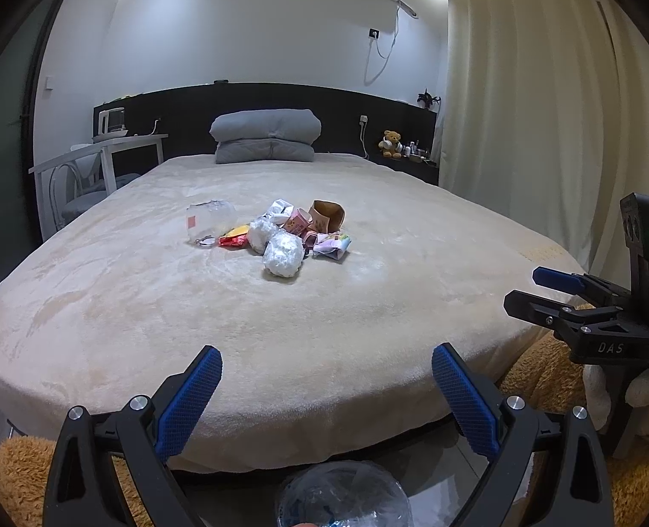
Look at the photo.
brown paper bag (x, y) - (327, 215)
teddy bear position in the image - (390, 144)
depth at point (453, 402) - 8.5 cm
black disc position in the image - no black disc in this image
